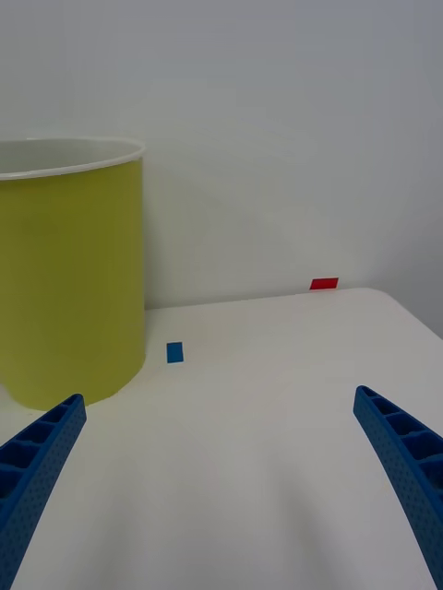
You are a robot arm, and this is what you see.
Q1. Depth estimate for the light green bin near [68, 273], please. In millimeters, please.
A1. 272 mm

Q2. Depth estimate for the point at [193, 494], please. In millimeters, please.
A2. 281 mm

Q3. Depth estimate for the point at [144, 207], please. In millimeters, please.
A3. 444 mm

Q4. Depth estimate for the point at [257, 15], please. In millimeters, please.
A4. 362 mm

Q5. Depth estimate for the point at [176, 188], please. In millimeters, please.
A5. 439 mm

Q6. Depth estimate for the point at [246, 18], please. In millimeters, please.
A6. 363 mm

